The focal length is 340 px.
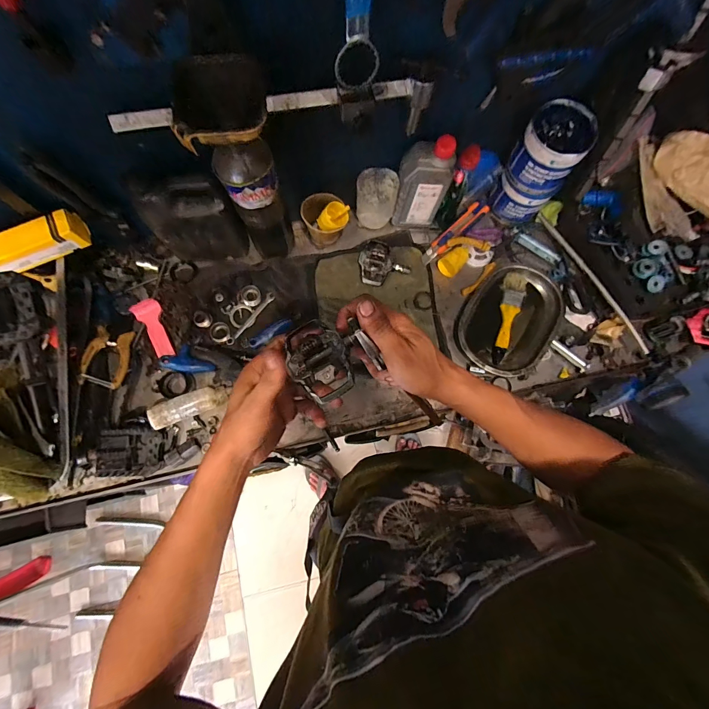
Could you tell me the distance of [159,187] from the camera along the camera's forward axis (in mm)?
468

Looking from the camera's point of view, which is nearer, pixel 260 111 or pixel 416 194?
pixel 260 111

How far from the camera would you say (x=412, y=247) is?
65.6cm

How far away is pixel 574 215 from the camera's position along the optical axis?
2.140 ft

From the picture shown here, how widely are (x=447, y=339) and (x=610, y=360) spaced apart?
280 millimetres

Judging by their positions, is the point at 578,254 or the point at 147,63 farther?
the point at 578,254

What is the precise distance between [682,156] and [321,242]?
2.103 ft

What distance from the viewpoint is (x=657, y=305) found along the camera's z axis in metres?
0.580

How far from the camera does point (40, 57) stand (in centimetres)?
33.0

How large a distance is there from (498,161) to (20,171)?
70.8cm

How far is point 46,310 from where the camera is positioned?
51.6 cm

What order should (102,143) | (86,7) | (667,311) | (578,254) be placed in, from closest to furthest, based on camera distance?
(86,7) → (102,143) → (667,311) → (578,254)

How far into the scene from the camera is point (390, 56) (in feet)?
1.366

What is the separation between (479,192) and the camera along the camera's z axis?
65.9cm

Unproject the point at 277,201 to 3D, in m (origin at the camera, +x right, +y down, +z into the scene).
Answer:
(-0.129, -0.257, 0.579)

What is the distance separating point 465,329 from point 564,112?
368 mm

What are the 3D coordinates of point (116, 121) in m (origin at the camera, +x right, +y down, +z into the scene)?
(-0.273, -0.268, 0.396)

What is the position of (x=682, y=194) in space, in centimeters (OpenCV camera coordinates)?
(57.2, -27.9, 60.2)

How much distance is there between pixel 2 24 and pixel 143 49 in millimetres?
108

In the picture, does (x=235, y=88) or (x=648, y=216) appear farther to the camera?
(x=648, y=216)

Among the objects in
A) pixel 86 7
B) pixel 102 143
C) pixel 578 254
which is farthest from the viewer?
pixel 578 254

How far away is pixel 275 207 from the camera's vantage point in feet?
1.894

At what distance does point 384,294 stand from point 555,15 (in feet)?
1.336
